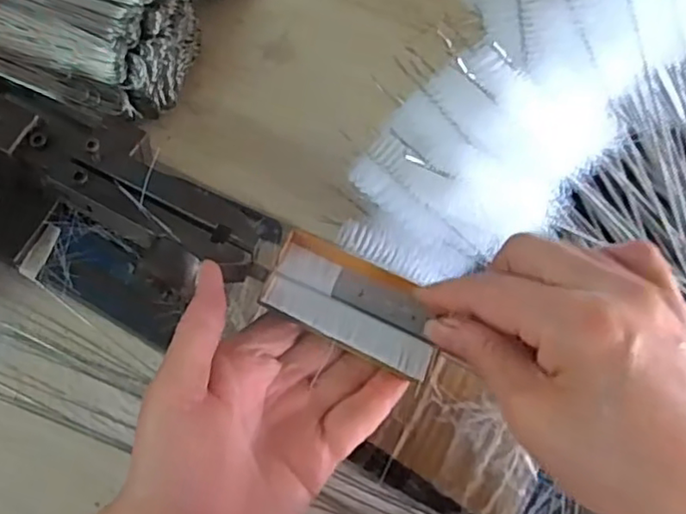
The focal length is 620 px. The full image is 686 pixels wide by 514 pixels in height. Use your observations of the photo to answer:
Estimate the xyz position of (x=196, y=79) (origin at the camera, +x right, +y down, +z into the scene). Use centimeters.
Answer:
(-13.3, -16.2, 53.3)

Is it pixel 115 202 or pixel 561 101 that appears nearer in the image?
pixel 115 202

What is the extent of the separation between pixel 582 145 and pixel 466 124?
0.213 ft

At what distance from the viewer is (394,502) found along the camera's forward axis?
43.9 cm

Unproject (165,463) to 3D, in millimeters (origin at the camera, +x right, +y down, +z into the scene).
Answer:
(-73, 82, 250)

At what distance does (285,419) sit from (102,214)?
141 mm

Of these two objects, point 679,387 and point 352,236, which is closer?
point 679,387

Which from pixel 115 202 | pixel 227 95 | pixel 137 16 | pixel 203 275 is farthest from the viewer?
pixel 227 95

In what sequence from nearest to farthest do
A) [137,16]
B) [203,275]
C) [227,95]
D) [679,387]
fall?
[679,387], [203,275], [137,16], [227,95]

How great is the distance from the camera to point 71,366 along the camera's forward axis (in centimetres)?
43.8

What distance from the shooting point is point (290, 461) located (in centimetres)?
28.8

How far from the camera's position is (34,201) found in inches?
15.97

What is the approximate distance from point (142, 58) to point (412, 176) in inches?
8.88

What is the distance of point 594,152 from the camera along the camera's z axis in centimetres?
39.3

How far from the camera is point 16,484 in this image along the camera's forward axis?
1.403 feet

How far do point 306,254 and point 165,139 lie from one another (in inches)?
9.51

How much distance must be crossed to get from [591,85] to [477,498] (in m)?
0.245

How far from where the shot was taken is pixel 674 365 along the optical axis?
0.234 m

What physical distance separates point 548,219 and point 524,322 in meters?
0.167

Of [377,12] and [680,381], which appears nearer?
[680,381]

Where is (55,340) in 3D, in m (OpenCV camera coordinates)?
(-0.216, 0.063, 0.442)

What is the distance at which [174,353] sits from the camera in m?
0.261

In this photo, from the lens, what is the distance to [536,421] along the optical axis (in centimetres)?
24.3
